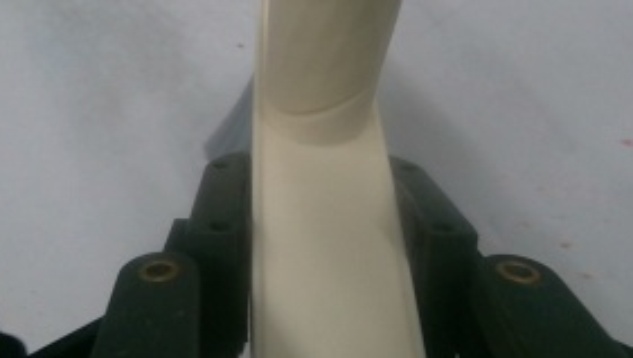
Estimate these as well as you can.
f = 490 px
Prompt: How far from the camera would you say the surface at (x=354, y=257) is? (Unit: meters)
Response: about 0.086 m

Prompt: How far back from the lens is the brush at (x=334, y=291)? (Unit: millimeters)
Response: about 82 mm

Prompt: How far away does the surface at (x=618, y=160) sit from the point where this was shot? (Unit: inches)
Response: about 7.3 in

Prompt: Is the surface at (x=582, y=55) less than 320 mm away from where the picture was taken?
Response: yep

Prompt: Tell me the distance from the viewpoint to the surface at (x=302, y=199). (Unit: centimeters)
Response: about 9.2 cm

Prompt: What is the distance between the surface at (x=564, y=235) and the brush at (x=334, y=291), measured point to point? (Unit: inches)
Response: about 4.9 in

